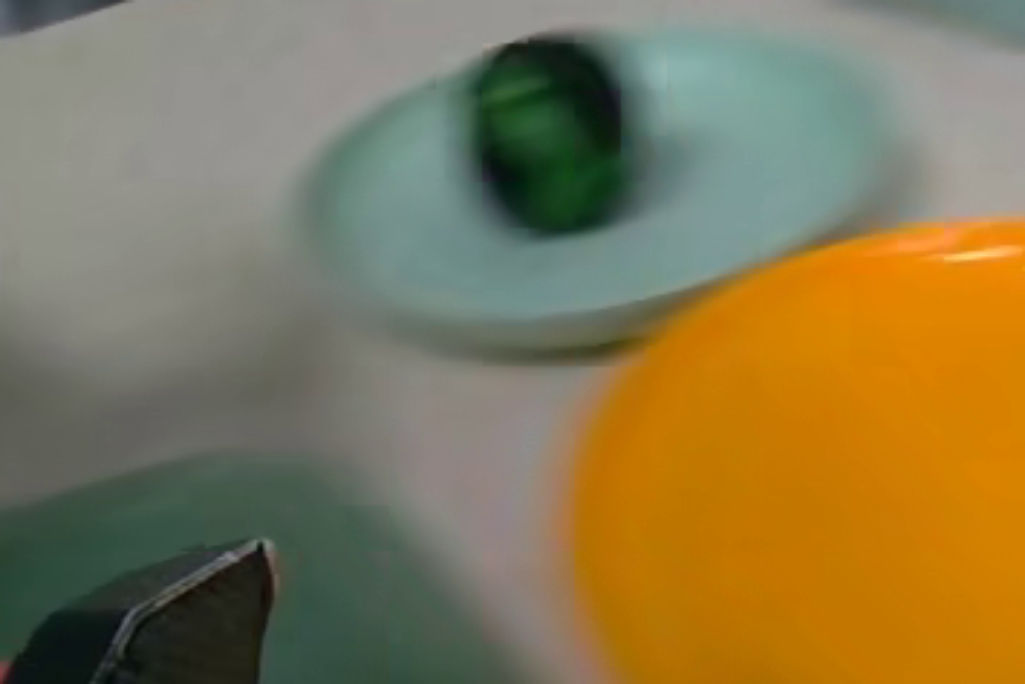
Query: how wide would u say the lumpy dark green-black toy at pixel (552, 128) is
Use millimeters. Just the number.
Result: 49
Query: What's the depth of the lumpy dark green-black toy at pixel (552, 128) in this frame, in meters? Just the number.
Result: 0.352
